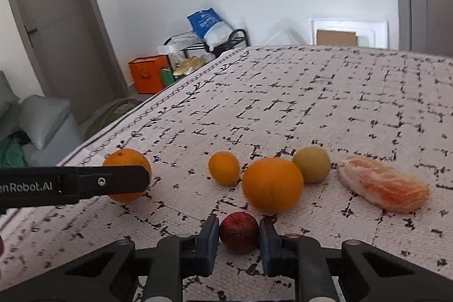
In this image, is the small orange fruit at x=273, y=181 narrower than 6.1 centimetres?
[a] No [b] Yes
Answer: b
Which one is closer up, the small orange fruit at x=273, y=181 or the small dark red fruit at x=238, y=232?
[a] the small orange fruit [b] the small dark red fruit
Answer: b
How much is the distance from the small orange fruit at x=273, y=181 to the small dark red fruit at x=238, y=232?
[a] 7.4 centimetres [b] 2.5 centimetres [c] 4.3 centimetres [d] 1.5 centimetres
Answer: c
